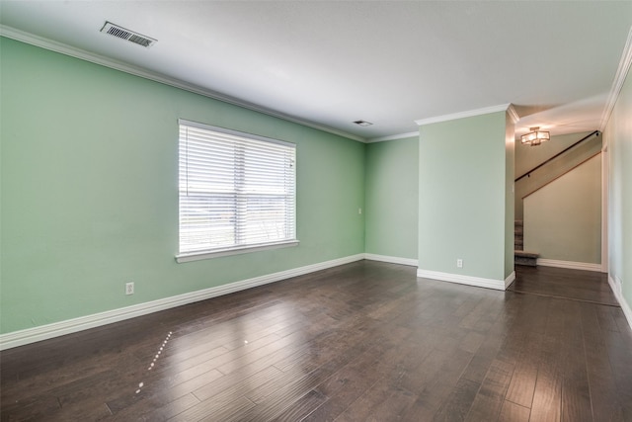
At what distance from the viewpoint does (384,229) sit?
6316 millimetres

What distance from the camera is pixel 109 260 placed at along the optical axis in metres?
2.98

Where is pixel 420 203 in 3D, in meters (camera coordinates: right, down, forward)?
(1.81, -0.14, 5.07)

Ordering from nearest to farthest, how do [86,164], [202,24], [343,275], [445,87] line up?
[202,24] → [86,164] → [445,87] → [343,275]

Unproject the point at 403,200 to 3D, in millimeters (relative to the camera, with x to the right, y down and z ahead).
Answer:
(1816, -226, 6047)

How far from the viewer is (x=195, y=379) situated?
80.6 inches

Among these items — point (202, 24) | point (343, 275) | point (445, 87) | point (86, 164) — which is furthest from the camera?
point (343, 275)

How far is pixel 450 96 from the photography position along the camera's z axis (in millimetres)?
3840

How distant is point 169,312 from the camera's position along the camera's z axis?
3.30 metres

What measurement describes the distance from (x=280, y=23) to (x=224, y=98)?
1.85 meters

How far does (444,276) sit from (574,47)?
3.32 m

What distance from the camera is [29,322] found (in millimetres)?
2561

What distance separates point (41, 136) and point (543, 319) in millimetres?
5290

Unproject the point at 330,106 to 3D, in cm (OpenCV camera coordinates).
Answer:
(21, -155, 430)

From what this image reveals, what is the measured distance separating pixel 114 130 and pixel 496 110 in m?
4.89

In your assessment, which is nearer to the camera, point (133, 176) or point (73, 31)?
point (73, 31)

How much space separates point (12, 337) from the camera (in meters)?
2.48

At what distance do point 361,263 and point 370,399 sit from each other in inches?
171

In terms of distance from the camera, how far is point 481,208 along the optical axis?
14.5 feet

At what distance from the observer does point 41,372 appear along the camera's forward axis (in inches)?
84.4

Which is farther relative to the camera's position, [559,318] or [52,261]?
[559,318]

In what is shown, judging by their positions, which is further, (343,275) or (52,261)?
(343,275)

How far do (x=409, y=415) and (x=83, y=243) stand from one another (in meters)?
3.15
